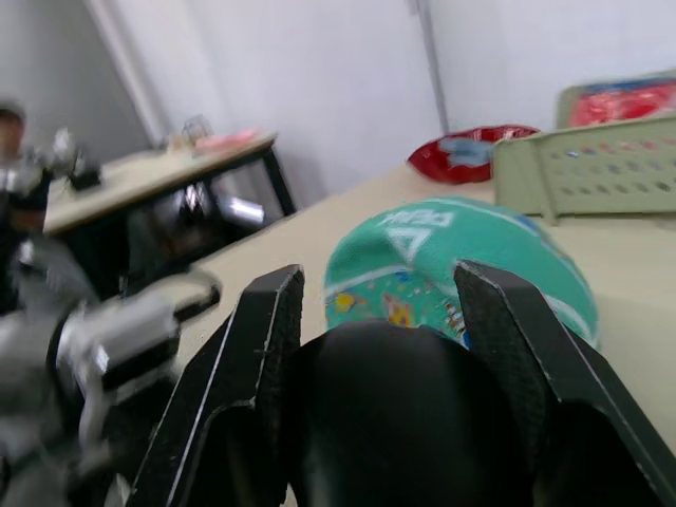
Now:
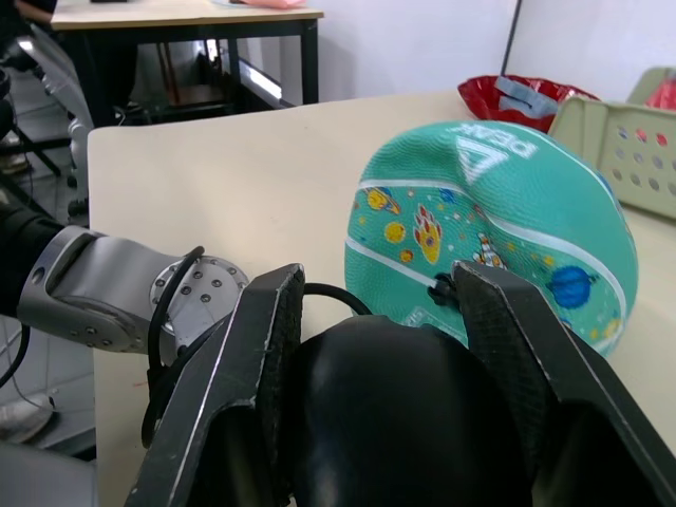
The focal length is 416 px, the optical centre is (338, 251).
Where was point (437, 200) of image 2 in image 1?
[396, 282]
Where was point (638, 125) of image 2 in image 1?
[566, 145]
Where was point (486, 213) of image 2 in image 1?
[437, 283]
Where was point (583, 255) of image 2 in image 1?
hidden
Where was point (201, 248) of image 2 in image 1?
hidden
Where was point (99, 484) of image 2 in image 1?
out of view
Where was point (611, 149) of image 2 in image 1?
[552, 172]
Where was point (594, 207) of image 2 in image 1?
[520, 249]
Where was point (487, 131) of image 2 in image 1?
[409, 215]
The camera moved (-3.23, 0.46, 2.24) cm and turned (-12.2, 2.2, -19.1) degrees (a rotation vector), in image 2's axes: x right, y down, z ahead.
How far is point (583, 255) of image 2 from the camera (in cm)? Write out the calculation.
Match in image 1: hidden, so can't triangulate
Depth by eye ≈ 19.1 cm
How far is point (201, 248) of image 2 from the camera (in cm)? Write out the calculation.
Match in image 1: hidden, so can't triangulate
Depth by eye ≈ 25.4 cm
